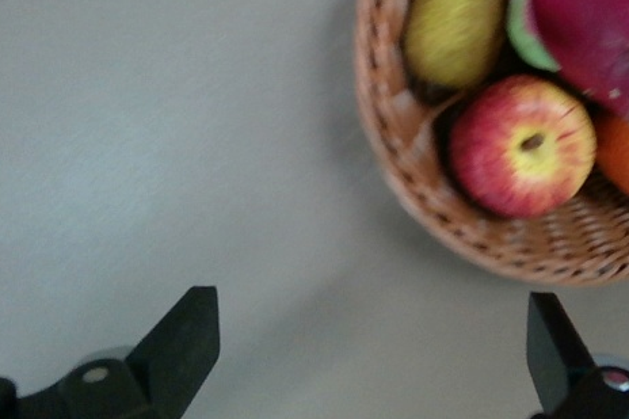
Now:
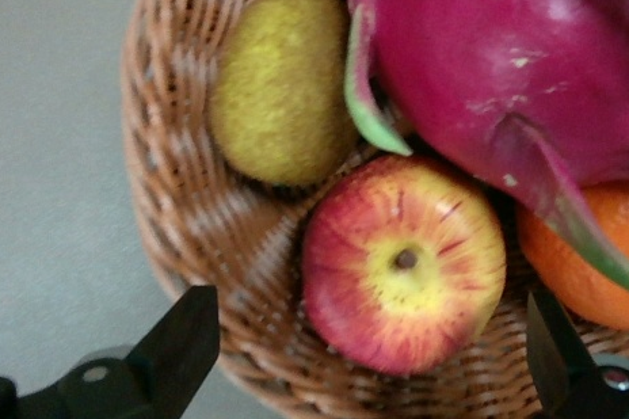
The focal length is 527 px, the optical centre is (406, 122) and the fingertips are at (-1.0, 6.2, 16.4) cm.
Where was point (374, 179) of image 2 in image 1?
[517, 87]
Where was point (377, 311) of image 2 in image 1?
[512, 173]
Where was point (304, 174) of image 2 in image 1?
[468, 80]
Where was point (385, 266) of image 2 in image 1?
[519, 145]
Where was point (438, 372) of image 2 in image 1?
[531, 226]
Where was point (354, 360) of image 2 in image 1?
[491, 204]
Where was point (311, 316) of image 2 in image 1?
[461, 175]
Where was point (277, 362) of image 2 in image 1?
[441, 200]
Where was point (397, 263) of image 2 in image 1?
[526, 143]
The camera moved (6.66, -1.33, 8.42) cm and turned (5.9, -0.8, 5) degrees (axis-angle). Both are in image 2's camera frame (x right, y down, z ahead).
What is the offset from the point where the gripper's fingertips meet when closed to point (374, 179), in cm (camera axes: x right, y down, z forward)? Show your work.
Match in image 1: (517, 87)
Lens distortion: small
With the camera's turn undone = (517, 87) rotated by (-5.9, 0.8, -5) degrees = (523, 131)
Disparity in x = 523 - 374 = 149 px
Pixels from centre = 523 - 406 = 117 px
Depth = (focal length * move right - pixels from centre * move ahead) / disparity = (527 * 6.66 - 117 * 8.42) / 149 = (3509.82 - 985.14) / 149 = 2524.68 / 149 = 16.9 cm
Right of the camera = (x - centre x) * depth / focal length = (374 - 406) * 16.9 / 527 = -1.0 cm
Down from the camera = (y - centre y) * depth / focal length = (179 - 122) * 16.9 / 527 = 1.8 cm
From the fingertips = (right, down, depth) - fingertips = (-1.0, 1.8, 16.9) - (-1.0, 6.2, 16.4) = (0.0, -4.4, 0.5) cm
Between the fingers? no
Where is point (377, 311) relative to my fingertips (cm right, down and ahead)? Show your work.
Match in image 1: (512, 173)
Lens distortion: small
With the camera's turn undone = (512, 173) rotated by (-5.9, 0.8, -5) degrees = (528, 219)
Disparity in x = 528 - 377 = 151 px
Pixels from centre = 528 - 406 = 122 px
Depth = (focal length * move right - pixels from centre * move ahead) / disparity = (527 * 6.66 - 122 * 8.42) / 151 = (3509.82 - 1027.24) / 151 = 2482.58 / 151 = 16.4 cm
Right of the camera = (x - centre x) * depth / focal length = (377 - 406) * 16.4 / 527 = -0.9 cm
Down from the camera = (y - centre y) * depth / focal length = (311 - 122) * 16.4 / 527 = 5.9 cm
From the fingertips = (right, down, depth) - fingertips = (-0.9, 5.9, 16.4) - (-1.0, 6.2, 16.4) = (0.1, -0.3, 0.0) cm
Between the fingers? yes
